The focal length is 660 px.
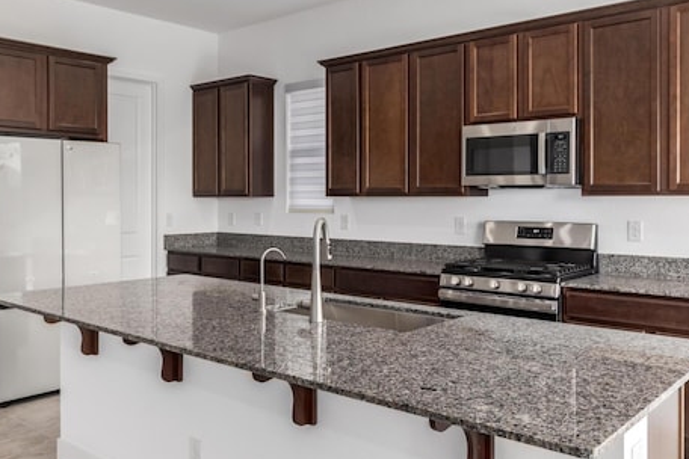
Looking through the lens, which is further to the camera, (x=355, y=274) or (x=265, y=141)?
(x=265, y=141)

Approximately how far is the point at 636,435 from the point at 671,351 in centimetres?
47

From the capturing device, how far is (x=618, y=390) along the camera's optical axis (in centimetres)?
161

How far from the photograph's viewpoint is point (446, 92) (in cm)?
419

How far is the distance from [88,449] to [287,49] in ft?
12.1

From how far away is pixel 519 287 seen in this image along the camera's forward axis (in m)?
3.59

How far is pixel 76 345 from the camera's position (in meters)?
3.12

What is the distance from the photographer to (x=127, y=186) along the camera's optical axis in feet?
18.6

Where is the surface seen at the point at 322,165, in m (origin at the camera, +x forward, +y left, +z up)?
(5.39, 0.18, 0.53)

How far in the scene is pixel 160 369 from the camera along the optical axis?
2704 millimetres

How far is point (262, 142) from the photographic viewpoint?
5.62 meters

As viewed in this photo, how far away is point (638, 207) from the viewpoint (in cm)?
376

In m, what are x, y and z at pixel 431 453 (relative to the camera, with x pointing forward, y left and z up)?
(1.85, -0.24, -0.62)

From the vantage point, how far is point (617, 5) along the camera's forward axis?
3.46m

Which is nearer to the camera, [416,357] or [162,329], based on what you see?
[416,357]

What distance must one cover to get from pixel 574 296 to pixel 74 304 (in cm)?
243

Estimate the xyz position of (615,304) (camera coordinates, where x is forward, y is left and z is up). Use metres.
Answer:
(3.32, -1.34, -0.37)

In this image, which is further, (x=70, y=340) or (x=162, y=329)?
(x=70, y=340)

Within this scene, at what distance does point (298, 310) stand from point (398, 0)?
2.96 metres

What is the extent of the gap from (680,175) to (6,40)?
4143mm

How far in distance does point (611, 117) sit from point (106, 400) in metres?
2.91

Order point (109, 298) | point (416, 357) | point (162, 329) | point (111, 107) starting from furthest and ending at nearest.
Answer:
point (111, 107) > point (109, 298) > point (162, 329) > point (416, 357)

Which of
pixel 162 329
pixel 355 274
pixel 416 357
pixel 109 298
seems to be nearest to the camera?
pixel 416 357
